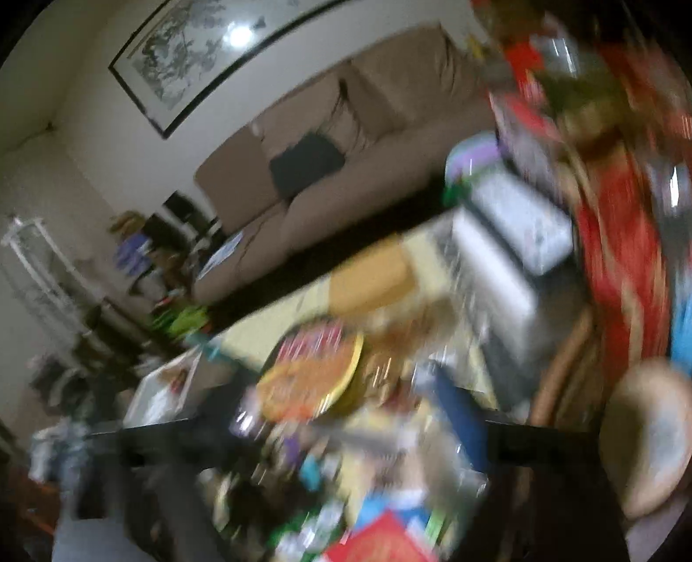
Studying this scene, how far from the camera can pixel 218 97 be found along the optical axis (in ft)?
4.215

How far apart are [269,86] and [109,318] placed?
1.816m

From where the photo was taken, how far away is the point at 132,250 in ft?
5.087

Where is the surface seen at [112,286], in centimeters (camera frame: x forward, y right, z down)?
(150.4, -179.3, 2.8)

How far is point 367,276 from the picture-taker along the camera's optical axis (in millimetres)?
270

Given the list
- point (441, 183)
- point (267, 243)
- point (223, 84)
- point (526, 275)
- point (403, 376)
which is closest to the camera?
point (526, 275)

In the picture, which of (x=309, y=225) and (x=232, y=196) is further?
(x=232, y=196)

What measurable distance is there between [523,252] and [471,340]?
14.0 cm

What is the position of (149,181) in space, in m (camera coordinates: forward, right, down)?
(1.545, -1.473, -0.764)

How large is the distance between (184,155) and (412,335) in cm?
191.8

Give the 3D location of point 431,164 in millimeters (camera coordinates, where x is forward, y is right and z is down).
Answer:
(850, 299, -406)

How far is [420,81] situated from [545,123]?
49.10 inches

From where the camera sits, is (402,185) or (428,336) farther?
(402,185)

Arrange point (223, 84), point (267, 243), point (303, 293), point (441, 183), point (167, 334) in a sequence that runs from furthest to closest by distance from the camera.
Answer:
point (167, 334)
point (223, 84)
point (267, 243)
point (441, 183)
point (303, 293)

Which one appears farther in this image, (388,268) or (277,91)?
(277,91)

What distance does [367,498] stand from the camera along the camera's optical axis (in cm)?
19.1

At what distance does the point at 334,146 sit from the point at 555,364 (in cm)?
128.1

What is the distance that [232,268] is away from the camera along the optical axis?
1.121m

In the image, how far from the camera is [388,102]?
3.731 feet

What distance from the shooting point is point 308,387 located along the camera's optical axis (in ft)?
1.007

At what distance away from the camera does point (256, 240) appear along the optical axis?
3.662 ft

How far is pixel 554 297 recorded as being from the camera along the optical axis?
0.165m

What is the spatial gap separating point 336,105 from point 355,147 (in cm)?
25.3
